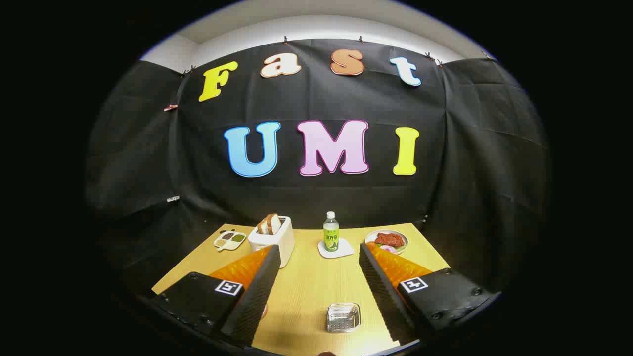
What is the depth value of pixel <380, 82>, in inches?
Somewhere near 26.7in.

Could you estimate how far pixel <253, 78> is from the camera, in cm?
About 66.5cm from the camera.

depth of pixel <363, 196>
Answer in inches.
Close to 33.2in.

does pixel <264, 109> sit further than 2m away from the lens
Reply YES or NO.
NO

